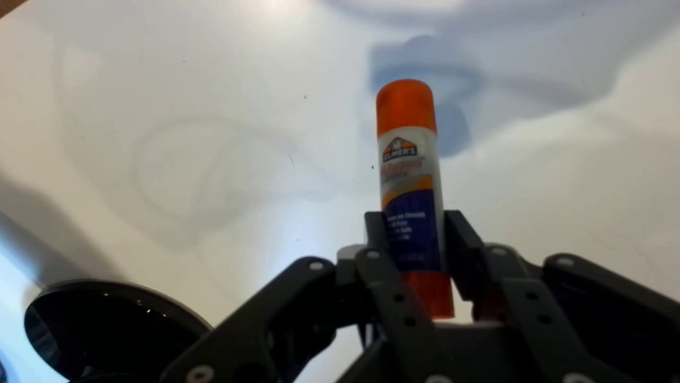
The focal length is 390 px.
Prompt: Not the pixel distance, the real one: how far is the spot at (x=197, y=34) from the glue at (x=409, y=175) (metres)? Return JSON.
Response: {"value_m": 0.156}

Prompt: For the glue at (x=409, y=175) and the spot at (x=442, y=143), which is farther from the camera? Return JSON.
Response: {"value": "spot at (x=442, y=143)"}

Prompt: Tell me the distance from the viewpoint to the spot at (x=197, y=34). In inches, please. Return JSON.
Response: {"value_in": 9.0}

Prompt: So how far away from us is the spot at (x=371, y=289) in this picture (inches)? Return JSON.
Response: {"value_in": 4.0}

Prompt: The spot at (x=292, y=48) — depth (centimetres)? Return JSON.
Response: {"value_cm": 23.0}

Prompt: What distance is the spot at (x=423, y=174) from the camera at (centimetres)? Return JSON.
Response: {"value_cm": 16.5}

